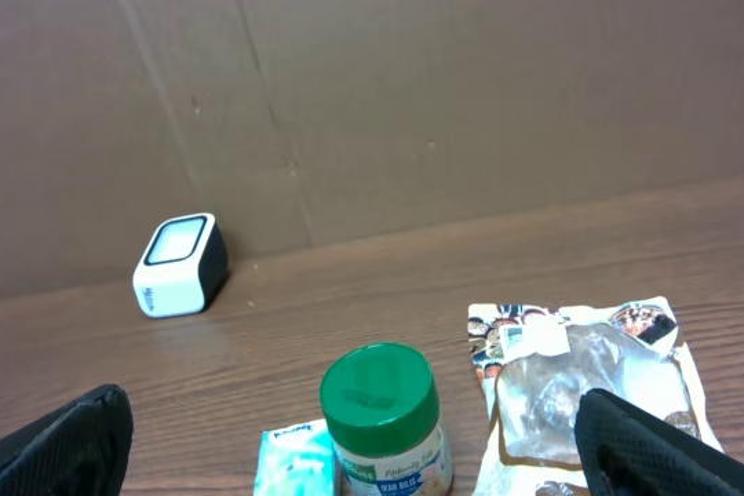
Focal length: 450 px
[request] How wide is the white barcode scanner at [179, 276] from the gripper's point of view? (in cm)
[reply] 11.3 centimetres
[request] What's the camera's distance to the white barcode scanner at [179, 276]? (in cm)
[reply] 52.9 centimetres
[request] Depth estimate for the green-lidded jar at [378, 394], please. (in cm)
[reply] 23.9 centimetres
